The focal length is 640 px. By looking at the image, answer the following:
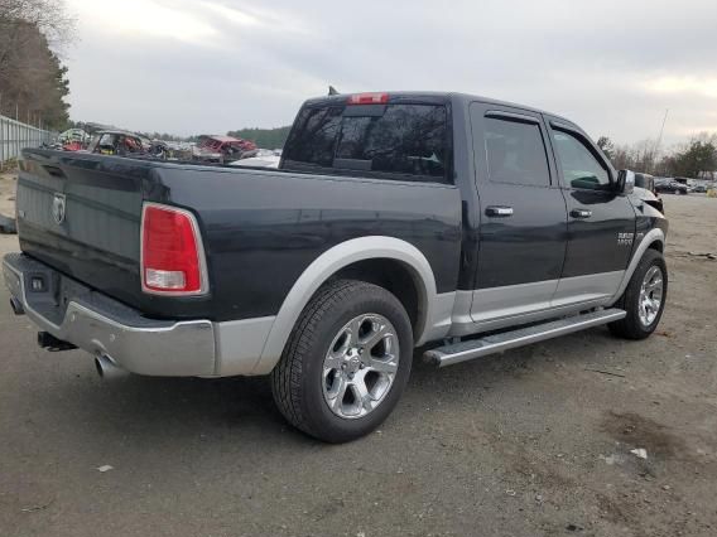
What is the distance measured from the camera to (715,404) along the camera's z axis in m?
4.37

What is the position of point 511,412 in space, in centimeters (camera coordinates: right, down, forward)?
(96, 91, 399)

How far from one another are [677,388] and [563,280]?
1.15 meters

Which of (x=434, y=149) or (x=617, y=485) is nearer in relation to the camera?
(x=617, y=485)

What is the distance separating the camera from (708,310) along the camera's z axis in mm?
7326

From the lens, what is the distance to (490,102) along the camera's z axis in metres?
4.17

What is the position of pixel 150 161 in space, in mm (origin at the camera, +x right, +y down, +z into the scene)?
(-917, -471, 2820)

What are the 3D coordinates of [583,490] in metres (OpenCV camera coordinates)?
(1.09, 1.08, 3.07)

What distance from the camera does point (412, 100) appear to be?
4.17m

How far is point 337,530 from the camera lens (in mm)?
2655

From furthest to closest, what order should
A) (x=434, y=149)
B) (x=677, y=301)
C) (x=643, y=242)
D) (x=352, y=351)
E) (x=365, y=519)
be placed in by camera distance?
(x=677, y=301), (x=643, y=242), (x=434, y=149), (x=352, y=351), (x=365, y=519)

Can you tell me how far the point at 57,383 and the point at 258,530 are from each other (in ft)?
6.77

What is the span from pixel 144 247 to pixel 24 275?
1.16m

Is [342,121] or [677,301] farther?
[677,301]

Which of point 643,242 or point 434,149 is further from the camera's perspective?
point 643,242

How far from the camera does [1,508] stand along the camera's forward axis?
265cm

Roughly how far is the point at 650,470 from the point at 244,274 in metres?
2.35

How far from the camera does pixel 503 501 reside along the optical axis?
2.94 metres

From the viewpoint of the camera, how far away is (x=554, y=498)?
2986 mm

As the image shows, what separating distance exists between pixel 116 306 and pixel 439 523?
5.69 feet

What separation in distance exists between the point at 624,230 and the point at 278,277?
3415 millimetres

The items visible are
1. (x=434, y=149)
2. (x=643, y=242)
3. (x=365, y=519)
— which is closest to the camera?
(x=365, y=519)

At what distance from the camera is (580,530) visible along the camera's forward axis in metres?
2.74
